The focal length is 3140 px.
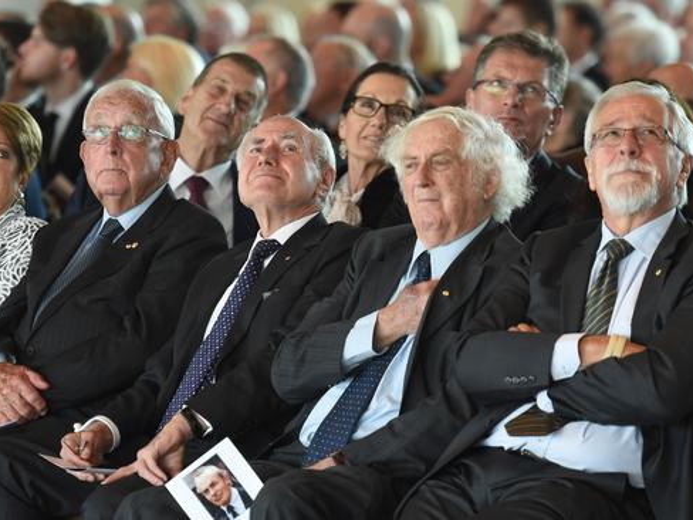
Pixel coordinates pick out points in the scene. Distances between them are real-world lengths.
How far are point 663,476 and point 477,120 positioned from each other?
6.21 ft

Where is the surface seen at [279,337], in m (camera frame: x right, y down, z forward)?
(-0.19, 0.22, 8.97)

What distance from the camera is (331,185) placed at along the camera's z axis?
9805 millimetres

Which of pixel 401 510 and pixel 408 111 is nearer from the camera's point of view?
pixel 401 510

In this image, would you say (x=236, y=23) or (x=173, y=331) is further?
(x=236, y=23)

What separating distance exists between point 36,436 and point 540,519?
258cm

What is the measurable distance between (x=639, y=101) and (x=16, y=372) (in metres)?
2.51

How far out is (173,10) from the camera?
2014cm

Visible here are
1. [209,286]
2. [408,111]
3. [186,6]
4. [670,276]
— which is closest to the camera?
[670,276]

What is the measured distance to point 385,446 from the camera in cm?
789

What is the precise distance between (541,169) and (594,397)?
3.04 metres

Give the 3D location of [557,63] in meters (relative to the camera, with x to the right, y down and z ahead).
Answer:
(0.72, -0.67, 10.79)

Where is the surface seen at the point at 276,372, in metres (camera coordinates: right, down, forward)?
(-0.19, 0.31, 8.50)

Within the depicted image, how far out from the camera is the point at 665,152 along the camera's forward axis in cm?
778

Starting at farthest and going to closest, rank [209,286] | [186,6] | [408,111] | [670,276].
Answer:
[186,6], [408,111], [209,286], [670,276]

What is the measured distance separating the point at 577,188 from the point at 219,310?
125 cm

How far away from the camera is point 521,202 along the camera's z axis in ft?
28.7

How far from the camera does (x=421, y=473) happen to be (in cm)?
788

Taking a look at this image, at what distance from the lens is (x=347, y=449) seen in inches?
315

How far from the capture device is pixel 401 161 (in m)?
8.69

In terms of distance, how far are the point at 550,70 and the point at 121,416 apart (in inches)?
95.3

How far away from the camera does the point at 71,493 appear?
8.88 meters

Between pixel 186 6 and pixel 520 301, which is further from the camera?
pixel 186 6
